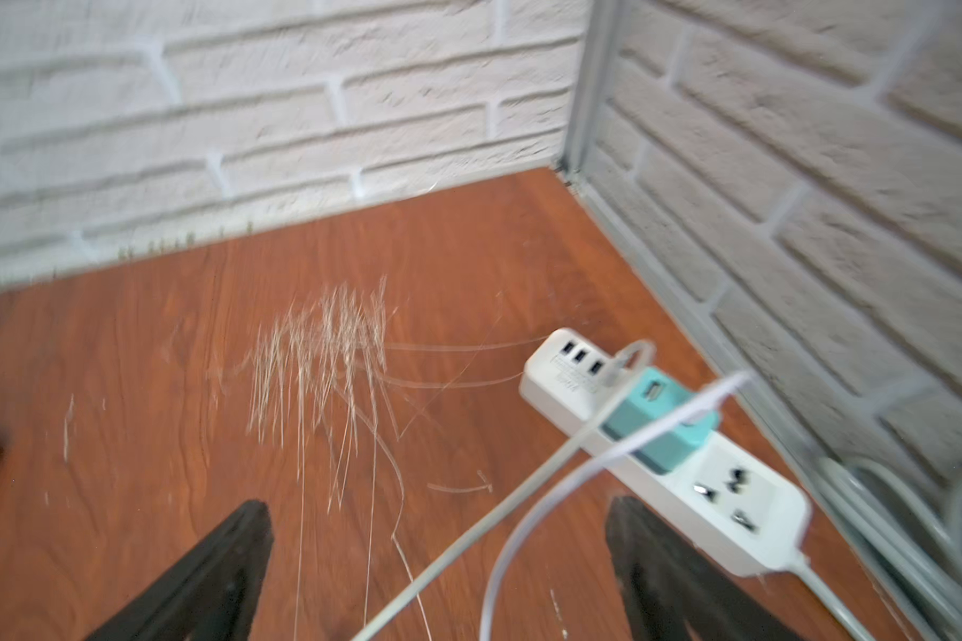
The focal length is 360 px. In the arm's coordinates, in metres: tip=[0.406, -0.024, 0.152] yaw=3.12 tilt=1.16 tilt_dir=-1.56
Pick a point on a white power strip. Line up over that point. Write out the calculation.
White power strip: pixel (725, 499)
Spot straight below the gripper: (462, 580)
Gap right in the image ≈ 0.144 m
Gap up in the image ≈ 0.032 m
Image right, in the arm's axes = (cos(yaw), sin(yaw)) = (cos(3.12), sin(3.12)) = (-1.000, 0.022)
Image up, in the arm's axes = (-sin(yaw), cos(yaw)) = (-0.022, -1.000)
Move = gap right * image right + gap up * image up = 0.144 * (-1.000, 0.022) + 0.032 * (-0.022, -1.000) = (-0.145, -0.029) m
Goal = tip + move = (0.406, -0.024) + (-0.145, -0.029) = (0.261, -0.053) m
Distance to move = sqrt((-0.145)^2 + (-0.029)^2) = 0.148 m
Lined up to begin with (within 0.02 m)? 0.148 >= 0.02, so no
